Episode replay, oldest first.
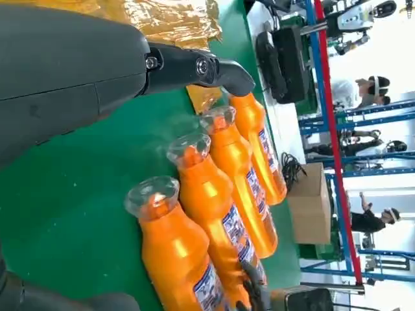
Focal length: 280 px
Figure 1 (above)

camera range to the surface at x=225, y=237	37.0 cm
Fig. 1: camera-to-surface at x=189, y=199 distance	35.8 cm
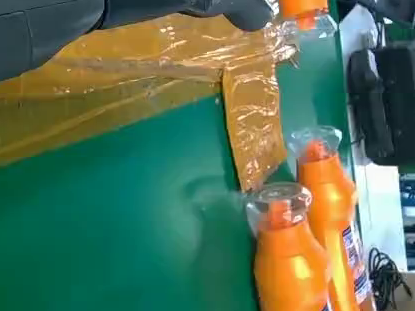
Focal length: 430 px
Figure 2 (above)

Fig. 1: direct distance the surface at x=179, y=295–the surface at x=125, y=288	5.6 cm
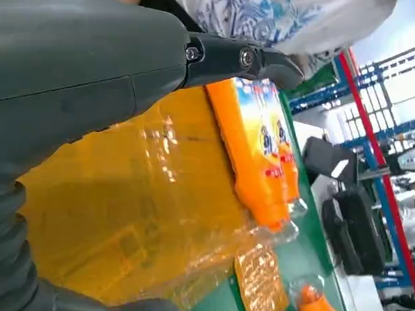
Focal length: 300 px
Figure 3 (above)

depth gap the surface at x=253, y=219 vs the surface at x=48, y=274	25.3 cm
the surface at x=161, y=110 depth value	35.0 cm
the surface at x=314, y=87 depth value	256.8 cm
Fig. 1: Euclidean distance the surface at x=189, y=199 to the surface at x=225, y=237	7.1 cm
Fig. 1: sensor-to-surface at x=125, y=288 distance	27.4 cm
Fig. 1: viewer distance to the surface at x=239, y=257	38.9 cm
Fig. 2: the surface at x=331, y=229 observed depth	49.0 cm
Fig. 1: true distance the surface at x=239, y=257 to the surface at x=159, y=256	14.8 cm
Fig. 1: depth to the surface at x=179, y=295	28.5 cm
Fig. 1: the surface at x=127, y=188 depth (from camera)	29.6 cm
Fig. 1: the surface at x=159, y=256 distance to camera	28.0 cm
